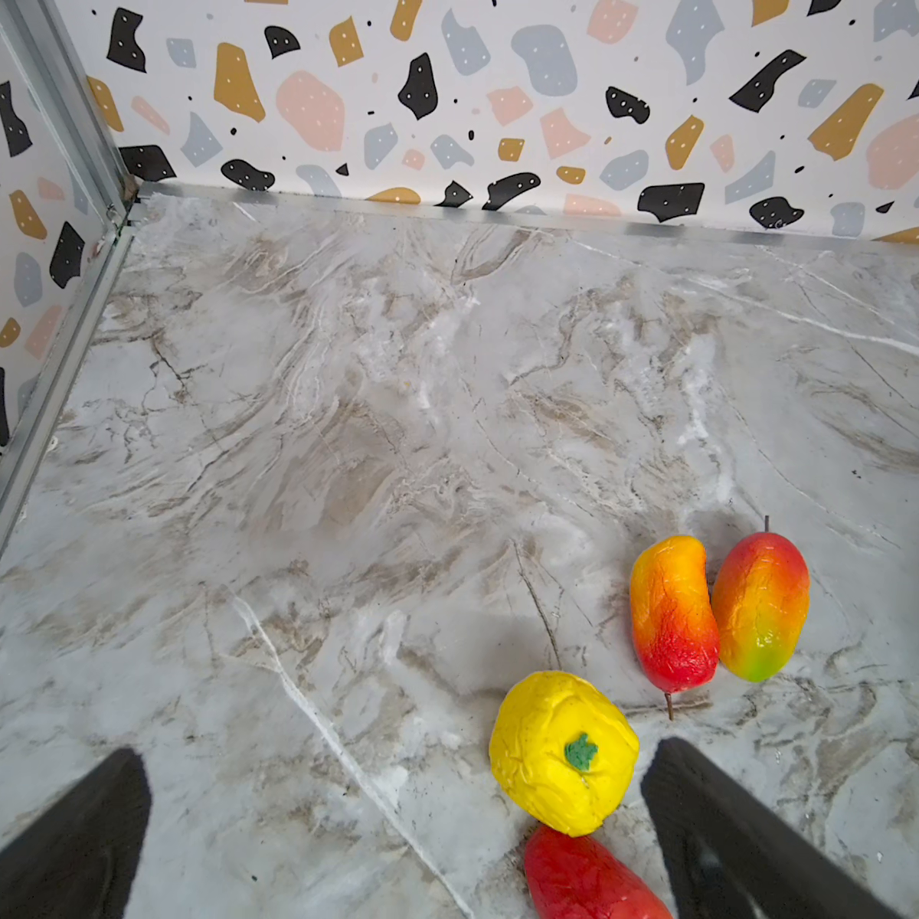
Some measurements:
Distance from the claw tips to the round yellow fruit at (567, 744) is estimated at 0.168 m.
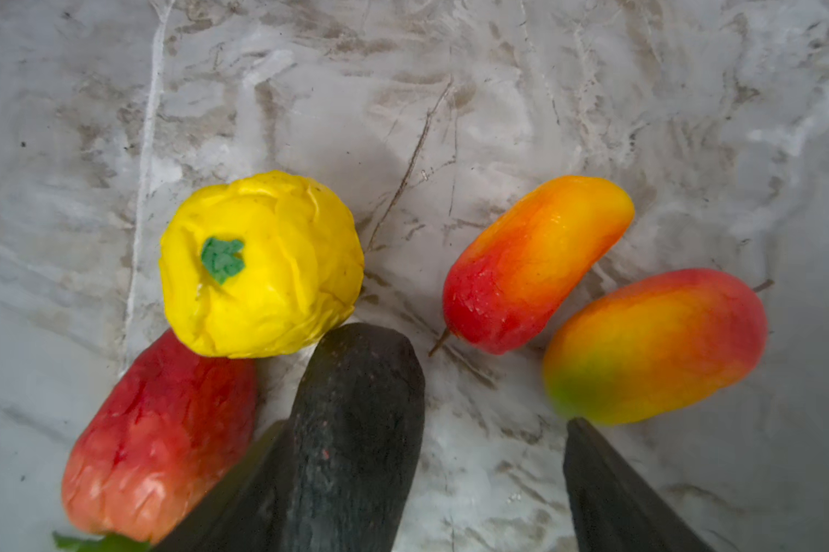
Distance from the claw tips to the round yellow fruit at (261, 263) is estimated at 0.067 m.
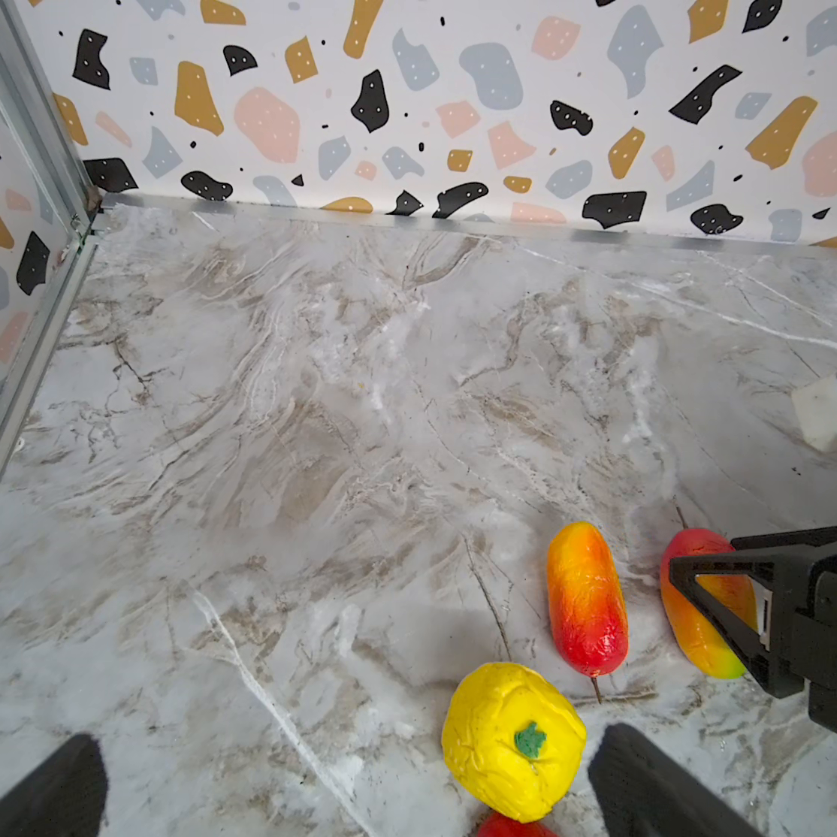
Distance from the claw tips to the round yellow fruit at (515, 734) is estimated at 0.172 m.
